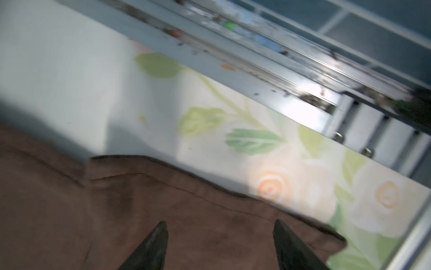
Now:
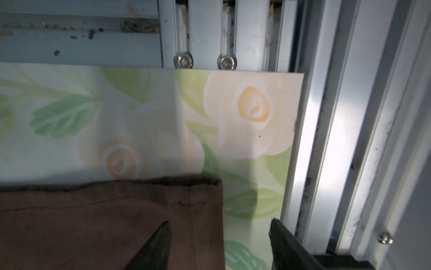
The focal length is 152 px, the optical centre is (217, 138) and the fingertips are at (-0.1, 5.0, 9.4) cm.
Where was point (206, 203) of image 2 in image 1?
[327, 252]
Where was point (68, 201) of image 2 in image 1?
[219, 200]
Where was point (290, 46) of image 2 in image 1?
[414, 163]
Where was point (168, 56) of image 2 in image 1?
[330, 130]
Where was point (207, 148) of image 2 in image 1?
[339, 208]
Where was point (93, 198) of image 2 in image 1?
[240, 207]
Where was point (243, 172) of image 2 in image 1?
[356, 238]
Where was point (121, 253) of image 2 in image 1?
[235, 262]
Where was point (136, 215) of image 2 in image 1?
[260, 235]
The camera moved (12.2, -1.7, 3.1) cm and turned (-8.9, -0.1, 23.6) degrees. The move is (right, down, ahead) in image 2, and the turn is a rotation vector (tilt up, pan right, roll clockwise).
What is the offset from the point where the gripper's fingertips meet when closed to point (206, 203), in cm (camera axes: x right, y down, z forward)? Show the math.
Match in image 1: (327, 252)
Lens distortion: small
Without the rotation = (327, 252) rotated by (8.9, 0.1, -23.6) degrees = (349, 172)
Parallax in x = 349 - 206 = 143 px
Pixels from centre = 349 - 217 = 132 px
Depth = (focal length * move right - pixels from centre * move ahead) / parallax = (152 * 12.2 - 132 * 3.1) / 143 = (1854.4 - 409.2) / 143 = 1445.2 / 143 = 10.1 cm
Right of the camera ≈ -0.7 cm
Down from the camera ≈ 4.1 cm
Offset = (right, down, depth) - fingertips = (-0.7, 4.1, 10.1) - (-0.1, 5.0, 9.4) = (-0.6, -0.9, 0.7) cm
Between the fingers? maybe
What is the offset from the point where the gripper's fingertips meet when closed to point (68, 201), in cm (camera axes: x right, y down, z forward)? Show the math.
Match in image 1: (219, 200)
Lens distortion: small
Without the rotation = (219, 200) rotated by (8.9, 0.1, -23.6) degrees = (238, 169)
Parallax in x = 238 - 68 = 170 px
Pixels from centre = 238 - 217 = 21 px
Depth = (focal length * move right - pixels from centre * move ahead) / parallax = (152 * 12.2 - 21 * 3.1) / 170 = (1854.4 - 65.1) / 170 = 1789.3 / 170 = 10.5 cm
Right of the camera ≈ -10.4 cm
Down from the camera ≈ 4.1 cm
Offset = (right, down, depth) - fingertips = (-10.4, 4.1, 10.5) - (-0.1, 5.0, 9.4) = (-10.3, -0.9, 1.1) cm
Between the fingers? no
